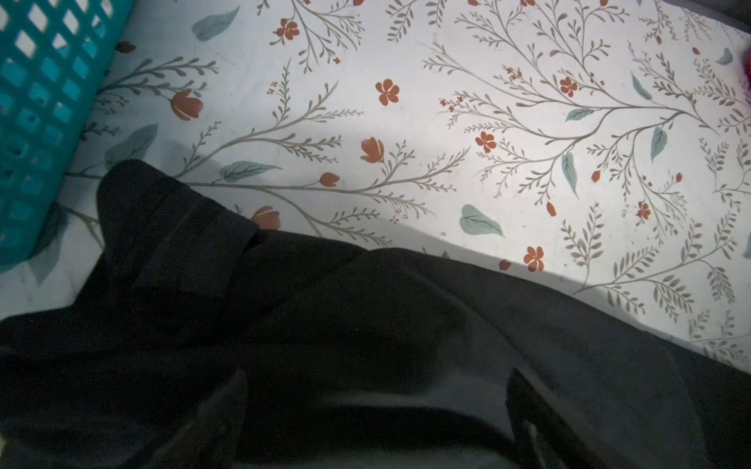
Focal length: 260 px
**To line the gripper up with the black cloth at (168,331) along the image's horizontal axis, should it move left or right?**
left

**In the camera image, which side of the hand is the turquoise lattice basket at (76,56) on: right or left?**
left

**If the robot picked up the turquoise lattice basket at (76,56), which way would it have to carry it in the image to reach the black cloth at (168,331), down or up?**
down

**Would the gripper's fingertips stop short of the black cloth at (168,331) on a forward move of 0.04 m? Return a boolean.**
False

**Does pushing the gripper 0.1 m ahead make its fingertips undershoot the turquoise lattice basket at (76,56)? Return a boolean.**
False

